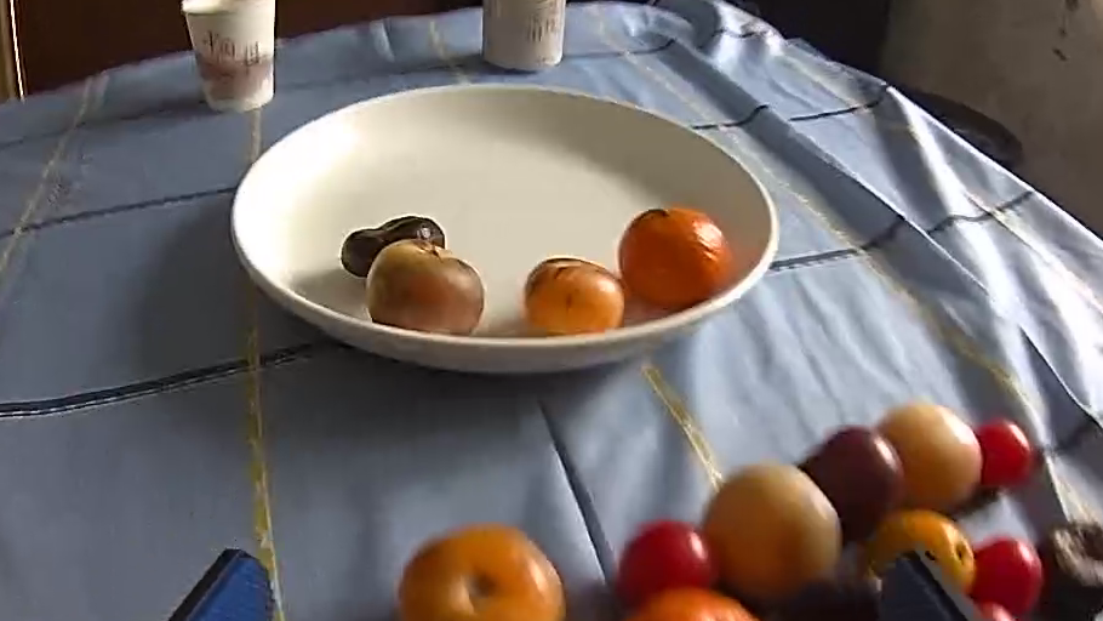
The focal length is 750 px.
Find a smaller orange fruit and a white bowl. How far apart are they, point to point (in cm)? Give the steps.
Smaller orange fruit: at (573, 295), depth ≈ 27.5 cm
White bowl: at (501, 135), depth ≈ 43.7 cm
Offset in the image plane ≈ 11.8 cm
Depth offset = 43.7 - 27.5 = 16.2 cm
Total distance = sqrt(offset in the image plane^2 + depth offset^2) = sqrt(11.8^2 + 16.2^2) = 20.0 cm
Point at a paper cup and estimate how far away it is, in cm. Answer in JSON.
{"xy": [230, 44], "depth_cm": 45.6}
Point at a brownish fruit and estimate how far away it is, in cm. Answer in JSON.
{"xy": [424, 286], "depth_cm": 26.4}
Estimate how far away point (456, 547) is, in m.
0.19
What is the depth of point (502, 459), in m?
0.26
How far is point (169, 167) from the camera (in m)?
0.42
